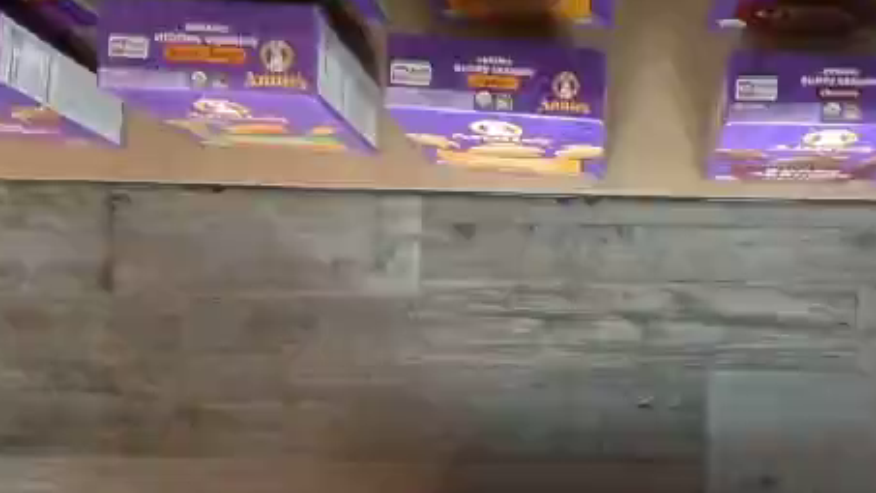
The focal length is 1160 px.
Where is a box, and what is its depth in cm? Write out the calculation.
Location: (515, 105)
Endpoints: (388, 99), (604, 112)
Span in pixels = √((604 − 388)² + (112 − 99)²) = 216 px
Actual span ≈ 13.9 cm
Distance = focal length × actual span / span in pixels = 1160 × 13.9 / 216 = 74.6 cm
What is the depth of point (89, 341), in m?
1.04
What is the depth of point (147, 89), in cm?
76.7
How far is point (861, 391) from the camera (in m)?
1.02
